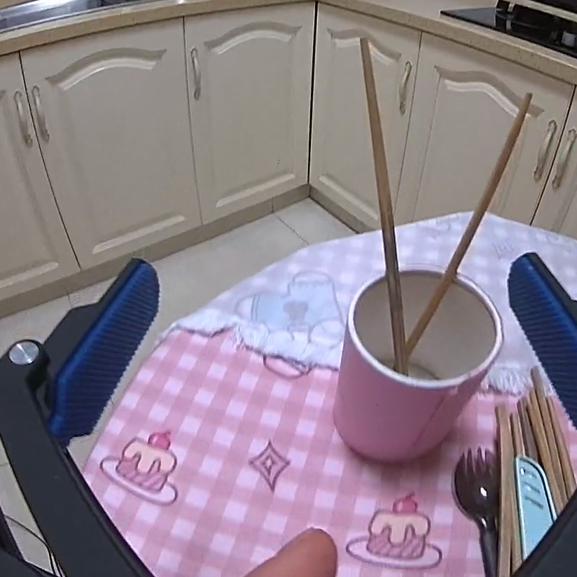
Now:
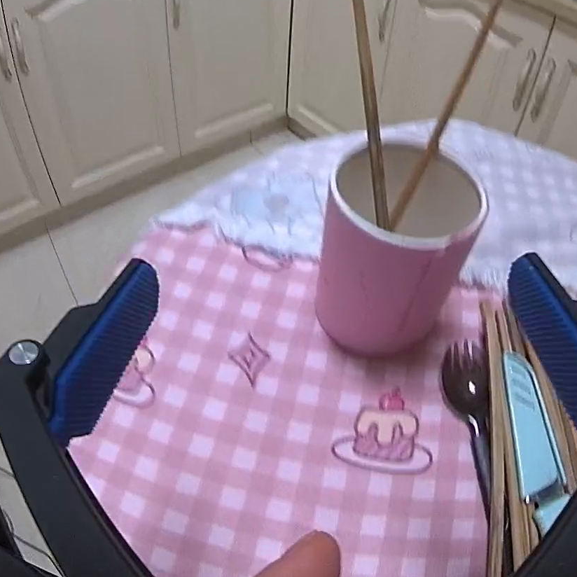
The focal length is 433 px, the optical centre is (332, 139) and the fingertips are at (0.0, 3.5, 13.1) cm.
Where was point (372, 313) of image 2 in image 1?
[389, 423]
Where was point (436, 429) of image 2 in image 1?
[447, 529]
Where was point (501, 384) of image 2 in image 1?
[512, 486]
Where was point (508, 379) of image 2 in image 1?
[519, 481]
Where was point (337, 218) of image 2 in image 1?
[354, 354]
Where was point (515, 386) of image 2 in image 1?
[526, 487]
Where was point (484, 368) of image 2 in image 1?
[495, 473]
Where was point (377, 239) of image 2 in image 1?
[392, 379]
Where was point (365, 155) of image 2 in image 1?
[382, 284]
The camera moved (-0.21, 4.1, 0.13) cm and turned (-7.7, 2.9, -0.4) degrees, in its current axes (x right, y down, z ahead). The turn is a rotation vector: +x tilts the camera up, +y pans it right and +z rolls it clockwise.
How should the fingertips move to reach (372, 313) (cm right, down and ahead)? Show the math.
In image 1: (389, 423)
Lens distortion: too large to triangulate
Estimated depth ≈ 21.4 cm
Right of the camera ≈ 2.1 cm
Down from the camera ≈ 9.2 cm
From the fingertips = (right, down, depth) - fingertips = (2.1, 9.2, 21.4) - (0.0, 3.5, 13.1) = (2.1, 5.7, 8.3) cm
Between the fingers? no
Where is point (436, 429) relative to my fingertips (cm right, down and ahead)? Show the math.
In image 1: (447, 529)
Lens distortion: too large to triangulate
Estimated depth ≈ 20.2 cm
Right of the camera ≈ 5.9 cm
Down from the camera ≈ 16.6 cm
From the fingertips = (right, down, depth) - fingertips = (5.9, 16.6, 20.2) - (0.0, 3.5, 13.1) = (5.9, 13.1, 7.1) cm
Between the fingers? no
